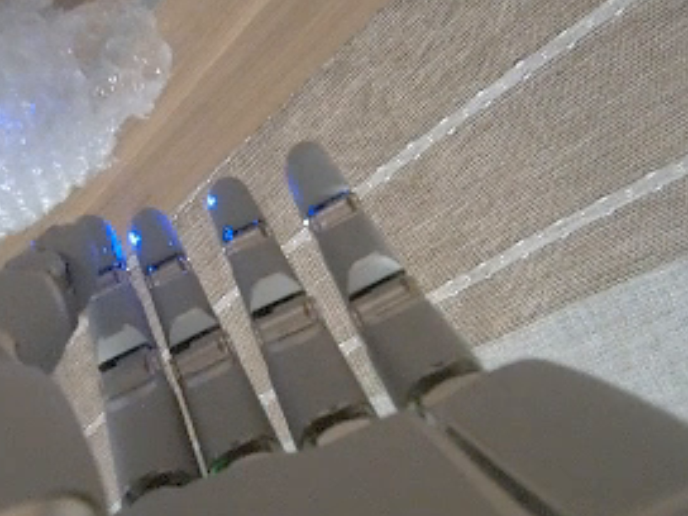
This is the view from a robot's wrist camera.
Prompt: the point at (486,29) or the point at (203,254) nearer to camera
Answer in a sentence.
Response: It looks like the point at (486,29) is nearer.

Prompt: Distance of the point at (158,178) relative to the point at (491,216)? Answer in a sentence.
Response: I'd say 10.7 inches.

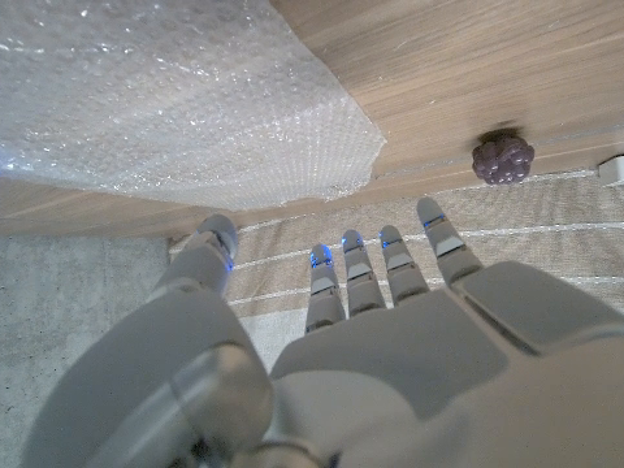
Prompt: the point at (42,343) or the point at (323,122) nearer to camera
Answer in a sentence.
Response: It looks like the point at (323,122) is nearer.

Prompt: Distance of the point at (395,189) relative to the point at (585,56)? Answer in a sentence.
Response: I'd say 16.8 inches.

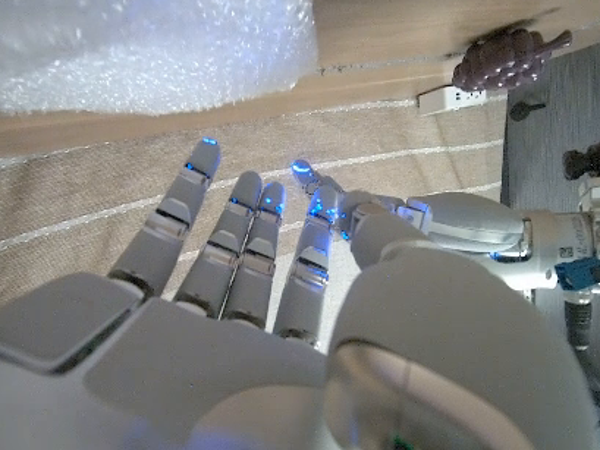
Prompt: the point at (424,24) or the point at (549,112) nearer to camera
Answer in a sentence.
Response: It looks like the point at (424,24) is nearer.

Prompt: Distance of the point at (424,24) relative to the point at (388,126)? Answer in a sentence.
Response: I'd say 19.3 inches.

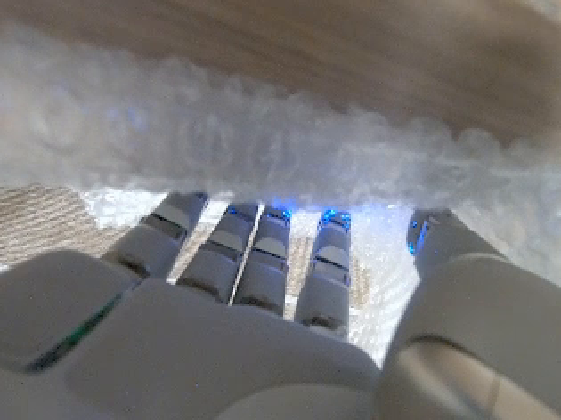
Prompt: Distance of the point at (59,280) relative to the point at (177,408)? Answer in a sentence.
Response: I'd say 1.2 inches.

